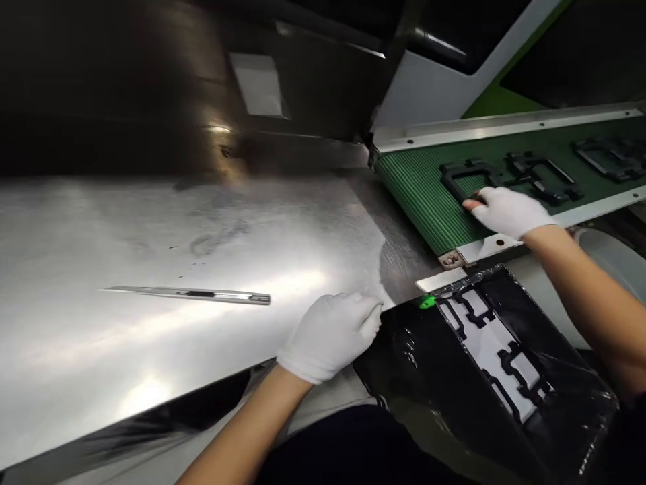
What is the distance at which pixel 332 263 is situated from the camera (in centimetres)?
38.0

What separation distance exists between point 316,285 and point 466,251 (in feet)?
0.84

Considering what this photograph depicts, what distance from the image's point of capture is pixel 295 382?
25.7 centimetres

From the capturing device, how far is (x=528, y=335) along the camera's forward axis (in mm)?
583

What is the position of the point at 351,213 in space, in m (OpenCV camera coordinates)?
(0.060, -0.079, 0.455)

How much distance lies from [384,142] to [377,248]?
0.30 meters

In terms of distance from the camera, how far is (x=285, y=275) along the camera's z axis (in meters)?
0.36

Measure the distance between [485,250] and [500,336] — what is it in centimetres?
60.5

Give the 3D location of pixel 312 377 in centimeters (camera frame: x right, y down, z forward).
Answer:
(-0.9, 19.7, 25.7)

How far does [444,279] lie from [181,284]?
16.39 inches

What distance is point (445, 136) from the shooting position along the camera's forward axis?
0.45 meters

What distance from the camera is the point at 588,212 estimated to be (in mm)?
313

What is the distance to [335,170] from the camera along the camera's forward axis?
1.733ft

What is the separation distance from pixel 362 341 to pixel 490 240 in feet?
0.98

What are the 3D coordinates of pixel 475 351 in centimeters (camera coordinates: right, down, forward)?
(47.3, 45.9, 59.4)

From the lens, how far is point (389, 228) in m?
0.45

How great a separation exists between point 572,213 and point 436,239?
29.1 centimetres

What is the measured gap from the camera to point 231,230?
0.40 m
